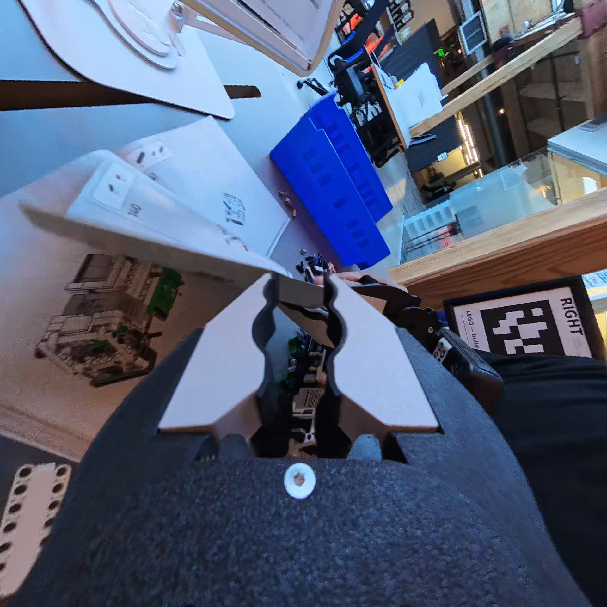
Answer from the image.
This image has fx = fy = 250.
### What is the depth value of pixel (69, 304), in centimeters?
17.4 centimeters

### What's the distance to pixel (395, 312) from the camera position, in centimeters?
23.8 centimeters

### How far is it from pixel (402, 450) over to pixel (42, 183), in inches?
10.2 inches

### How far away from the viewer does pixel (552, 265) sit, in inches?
30.2 inches

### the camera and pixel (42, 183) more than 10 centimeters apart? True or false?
True

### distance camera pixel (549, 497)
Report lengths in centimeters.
27.2 centimeters

